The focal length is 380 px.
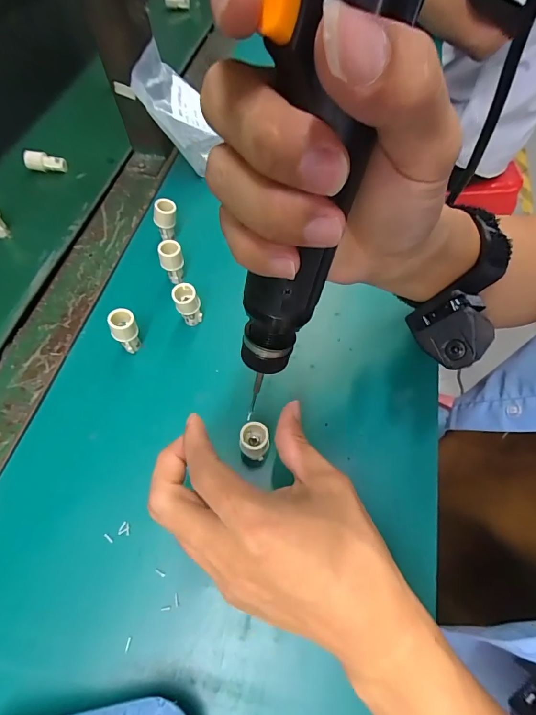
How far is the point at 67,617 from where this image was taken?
0.231 meters

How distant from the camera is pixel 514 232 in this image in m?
0.268

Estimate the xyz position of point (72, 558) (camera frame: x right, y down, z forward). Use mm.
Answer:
(-127, 131, 246)

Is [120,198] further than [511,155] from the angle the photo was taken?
No

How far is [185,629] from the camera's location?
231mm

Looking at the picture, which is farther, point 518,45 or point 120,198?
point 120,198

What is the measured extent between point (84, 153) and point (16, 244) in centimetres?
14.9

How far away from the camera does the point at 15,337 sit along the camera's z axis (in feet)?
1.052

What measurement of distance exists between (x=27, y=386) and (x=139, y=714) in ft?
0.752

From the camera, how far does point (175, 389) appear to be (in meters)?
0.308

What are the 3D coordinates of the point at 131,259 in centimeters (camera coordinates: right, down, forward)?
(-13.3, -9.6, 36.6)

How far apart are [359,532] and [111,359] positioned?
237 mm

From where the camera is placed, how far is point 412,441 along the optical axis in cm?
28.6

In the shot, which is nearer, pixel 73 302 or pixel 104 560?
pixel 104 560

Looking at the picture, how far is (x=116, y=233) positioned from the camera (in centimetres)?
38.2

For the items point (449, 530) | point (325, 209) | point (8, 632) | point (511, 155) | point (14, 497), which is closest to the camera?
point (325, 209)

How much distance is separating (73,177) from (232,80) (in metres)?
0.421

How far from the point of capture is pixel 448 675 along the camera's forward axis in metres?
0.157

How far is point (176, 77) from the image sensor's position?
0.387 metres

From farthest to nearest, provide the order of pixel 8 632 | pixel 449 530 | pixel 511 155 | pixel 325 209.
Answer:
pixel 511 155 > pixel 449 530 > pixel 8 632 > pixel 325 209

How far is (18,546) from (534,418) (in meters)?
0.363

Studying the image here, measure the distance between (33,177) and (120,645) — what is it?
47.6 cm

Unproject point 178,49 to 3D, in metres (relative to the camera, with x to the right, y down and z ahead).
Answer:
(-0.172, -0.593, 0.726)
